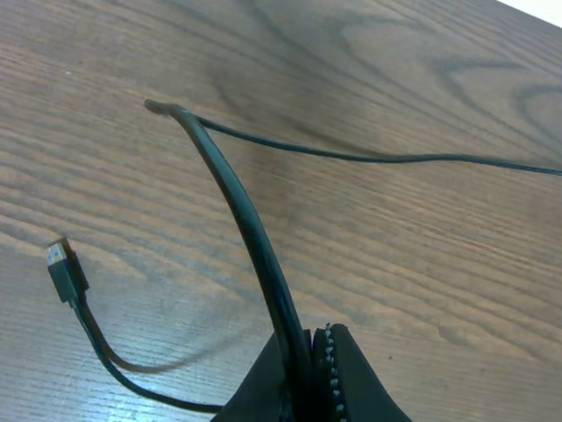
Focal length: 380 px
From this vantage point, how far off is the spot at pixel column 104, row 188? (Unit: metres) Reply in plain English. The spot at pixel column 104, row 188 has a depth from the camera of 0.292 metres.
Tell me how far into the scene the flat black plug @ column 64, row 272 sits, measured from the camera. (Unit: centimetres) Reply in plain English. The camera sees the flat black plug @ column 64, row 272 at a depth of 27.5 centimetres.
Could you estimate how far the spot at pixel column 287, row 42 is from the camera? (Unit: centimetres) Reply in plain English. The camera sees the spot at pixel column 287, row 42 at a depth of 33.4 centimetres.
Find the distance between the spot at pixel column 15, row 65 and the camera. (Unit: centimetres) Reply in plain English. The spot at pixel column 15, row 65 sits 29.6 centimetres from the camera.
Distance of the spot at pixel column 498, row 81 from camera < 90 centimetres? Yes
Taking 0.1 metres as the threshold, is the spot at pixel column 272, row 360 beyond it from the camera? No
